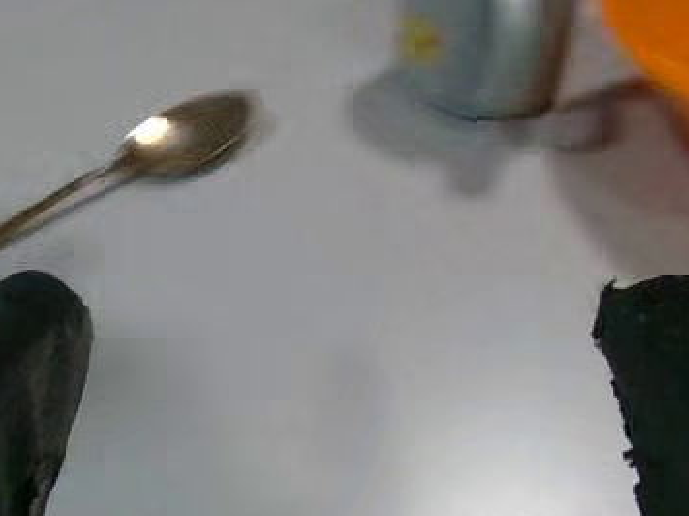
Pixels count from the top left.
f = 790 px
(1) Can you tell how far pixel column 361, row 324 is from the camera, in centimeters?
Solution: 25.4cm
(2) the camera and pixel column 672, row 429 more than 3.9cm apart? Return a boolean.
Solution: True
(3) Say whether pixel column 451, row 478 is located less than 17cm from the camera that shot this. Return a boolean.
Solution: False
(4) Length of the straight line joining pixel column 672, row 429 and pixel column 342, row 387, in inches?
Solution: 6.1in
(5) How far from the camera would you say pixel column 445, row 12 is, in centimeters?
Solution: 30.5cm
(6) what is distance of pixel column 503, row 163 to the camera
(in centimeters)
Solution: 31.8cm
